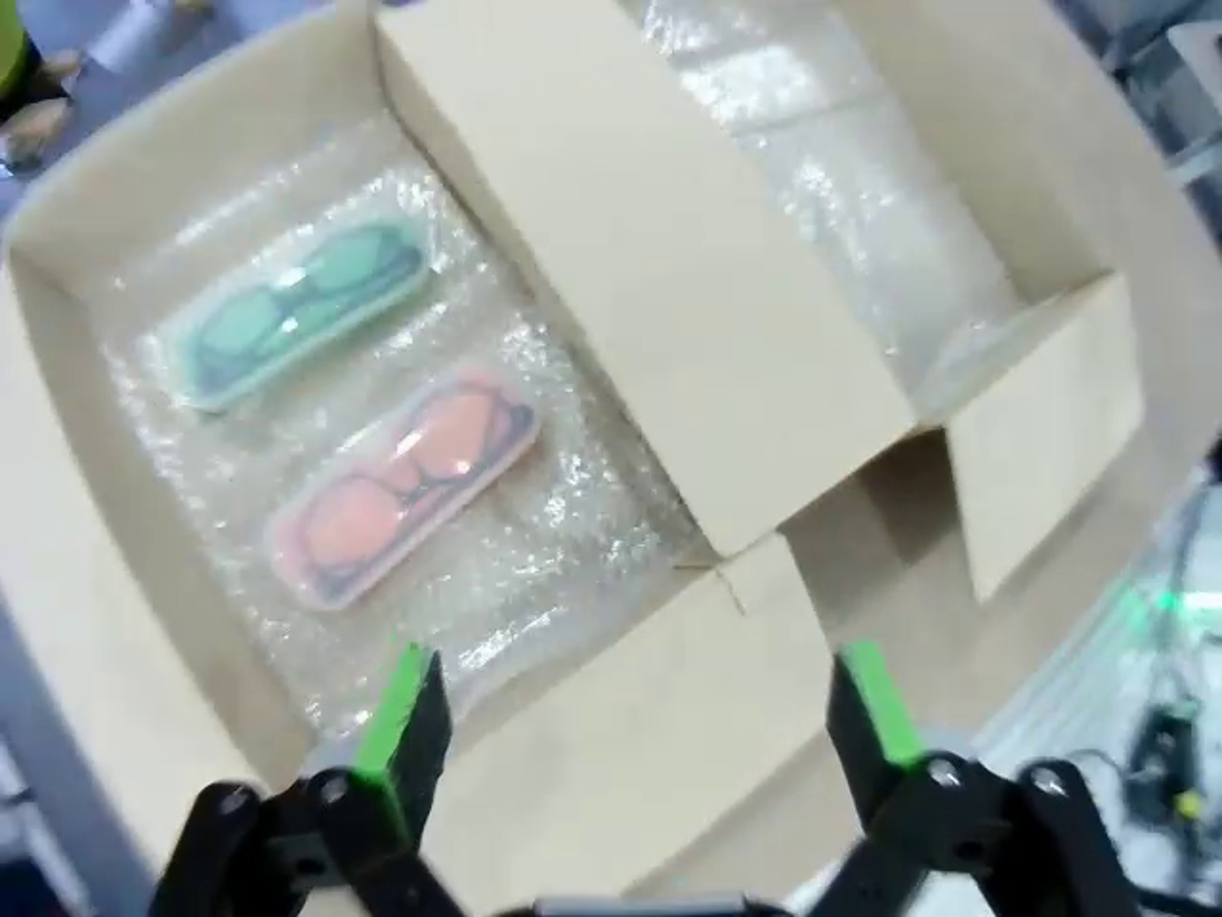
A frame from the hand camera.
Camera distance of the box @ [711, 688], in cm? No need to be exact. 32
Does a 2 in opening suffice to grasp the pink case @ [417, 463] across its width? no
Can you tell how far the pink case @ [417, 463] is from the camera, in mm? 378
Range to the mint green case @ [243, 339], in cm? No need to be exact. 37
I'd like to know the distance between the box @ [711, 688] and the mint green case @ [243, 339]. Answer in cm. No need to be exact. 33
